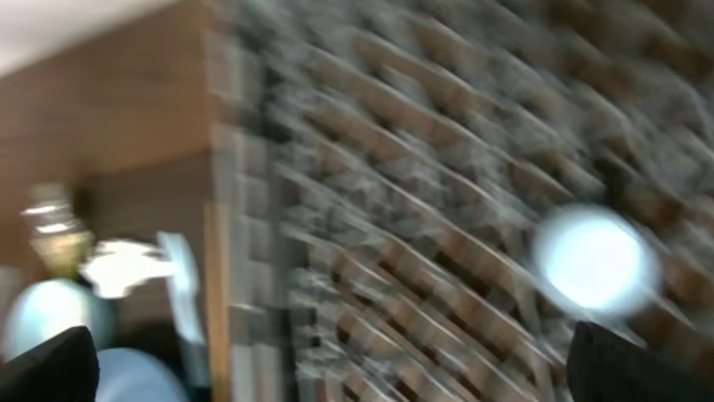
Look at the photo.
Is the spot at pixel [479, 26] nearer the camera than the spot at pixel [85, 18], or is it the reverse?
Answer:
the spot at pixel [479, 26]
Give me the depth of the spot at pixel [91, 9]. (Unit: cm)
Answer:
61.7cm
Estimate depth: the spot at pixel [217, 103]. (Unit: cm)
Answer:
55.0cm
